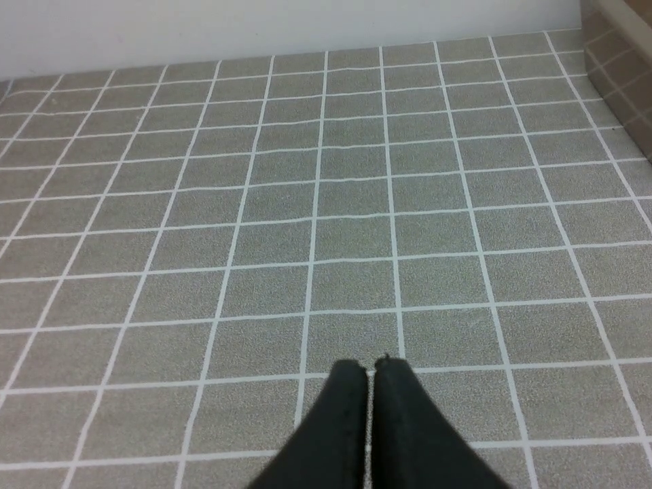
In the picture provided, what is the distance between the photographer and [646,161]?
38.1 cm

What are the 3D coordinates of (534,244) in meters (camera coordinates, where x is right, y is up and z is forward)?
(0.116, 0.000, 0.336)

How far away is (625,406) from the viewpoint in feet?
0.842

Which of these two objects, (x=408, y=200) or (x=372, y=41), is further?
(x=372, y=41)

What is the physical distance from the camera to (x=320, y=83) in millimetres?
502

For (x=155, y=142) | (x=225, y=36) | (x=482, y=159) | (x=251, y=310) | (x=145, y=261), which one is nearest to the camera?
(x=251, y=310)

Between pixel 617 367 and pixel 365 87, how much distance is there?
0.991ft

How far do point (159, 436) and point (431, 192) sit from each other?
0.211 meters

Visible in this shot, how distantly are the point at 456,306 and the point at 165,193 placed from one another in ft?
0.687

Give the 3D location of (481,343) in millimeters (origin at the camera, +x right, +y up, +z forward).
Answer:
(74, -47, 290)

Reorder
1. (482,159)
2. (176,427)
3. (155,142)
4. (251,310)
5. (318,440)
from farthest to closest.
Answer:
(155,142), (482,159), (251,310), (176,427), (318,440)

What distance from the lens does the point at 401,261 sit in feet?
1.107

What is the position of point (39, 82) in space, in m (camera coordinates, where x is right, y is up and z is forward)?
(-0.249, 0.141, 0.552)

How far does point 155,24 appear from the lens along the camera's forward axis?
0.544 metres

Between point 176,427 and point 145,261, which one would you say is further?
point 145,261

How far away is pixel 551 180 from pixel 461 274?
10.3 cm

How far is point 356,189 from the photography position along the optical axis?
392 millimetres

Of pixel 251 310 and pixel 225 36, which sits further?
pixel 225 36

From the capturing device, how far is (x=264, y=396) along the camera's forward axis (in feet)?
0.924

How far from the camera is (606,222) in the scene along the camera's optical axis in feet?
1.127

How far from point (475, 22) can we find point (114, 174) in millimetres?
334

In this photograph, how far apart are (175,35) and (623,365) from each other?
1.488 ft

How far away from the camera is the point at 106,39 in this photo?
553mm
